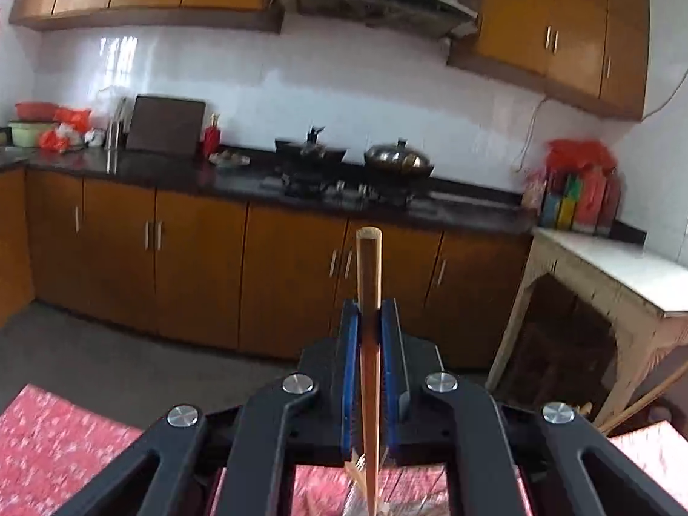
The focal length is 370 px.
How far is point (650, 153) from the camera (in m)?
1.602
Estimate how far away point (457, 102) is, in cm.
189.3
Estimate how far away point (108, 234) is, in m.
1.271
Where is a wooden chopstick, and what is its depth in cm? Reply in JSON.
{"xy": [370, 237], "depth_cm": 10.8}
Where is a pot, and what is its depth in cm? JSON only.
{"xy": [400, 160], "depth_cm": 155.2}
